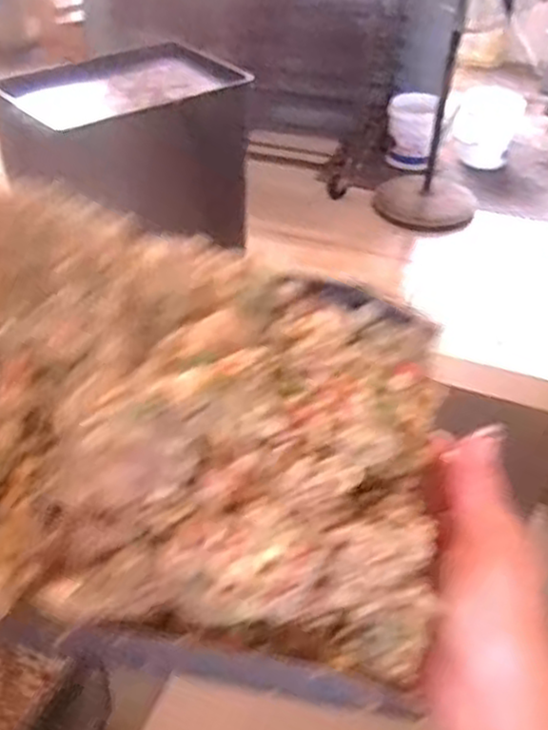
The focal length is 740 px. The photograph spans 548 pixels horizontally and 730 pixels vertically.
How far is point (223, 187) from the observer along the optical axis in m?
2.553

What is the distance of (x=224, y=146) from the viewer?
8.183ft

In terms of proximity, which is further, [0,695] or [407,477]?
[0,695]

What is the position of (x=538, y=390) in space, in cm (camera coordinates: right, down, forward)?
(22.6, 2.6, 64.9)

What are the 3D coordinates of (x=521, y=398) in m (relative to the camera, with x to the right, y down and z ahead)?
(0.208, 0.032, 0.636)

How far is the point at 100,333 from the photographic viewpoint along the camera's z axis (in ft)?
1.105

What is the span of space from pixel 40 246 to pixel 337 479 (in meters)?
0.172

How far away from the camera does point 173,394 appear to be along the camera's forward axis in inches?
12.02

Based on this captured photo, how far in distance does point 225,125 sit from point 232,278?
2238 mm

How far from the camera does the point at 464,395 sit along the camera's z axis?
2.104 feet

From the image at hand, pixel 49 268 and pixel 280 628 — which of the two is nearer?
pixel 280 628

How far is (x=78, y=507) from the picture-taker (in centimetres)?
30.4

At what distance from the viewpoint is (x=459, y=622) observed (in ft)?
0.991

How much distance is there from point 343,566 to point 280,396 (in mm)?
80

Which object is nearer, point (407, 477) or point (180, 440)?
point (180, 440)

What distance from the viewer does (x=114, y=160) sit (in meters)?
2.376

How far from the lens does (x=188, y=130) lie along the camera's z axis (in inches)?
96.93

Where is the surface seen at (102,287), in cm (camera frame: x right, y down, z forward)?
(-7.8, -3.3, 34.1)

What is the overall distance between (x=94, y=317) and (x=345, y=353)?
0.126 m

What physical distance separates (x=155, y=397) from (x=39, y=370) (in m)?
0.072

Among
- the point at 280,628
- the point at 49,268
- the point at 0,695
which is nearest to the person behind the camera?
the point at 280,628

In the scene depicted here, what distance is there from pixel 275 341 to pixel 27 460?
12.5 centimetres

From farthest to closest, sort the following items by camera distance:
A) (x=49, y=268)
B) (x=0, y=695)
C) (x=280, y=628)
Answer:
(x=0, y=695)
(x=49, y=268)
(x=280, y=628)
